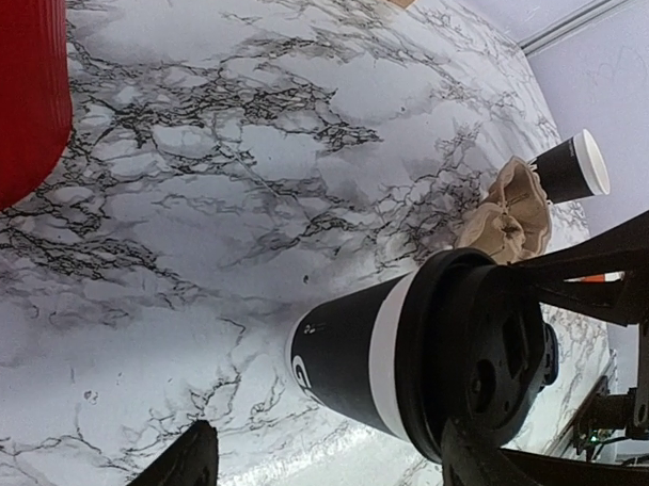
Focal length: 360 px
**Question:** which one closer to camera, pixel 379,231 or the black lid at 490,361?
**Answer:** the black lid at 490,361

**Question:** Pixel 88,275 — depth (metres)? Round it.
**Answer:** 0.16 metres

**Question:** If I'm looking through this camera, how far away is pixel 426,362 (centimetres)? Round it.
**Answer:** 11 centimetres

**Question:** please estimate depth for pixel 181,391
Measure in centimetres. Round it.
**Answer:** 17 centimetres

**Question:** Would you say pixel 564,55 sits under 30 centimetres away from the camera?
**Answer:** no

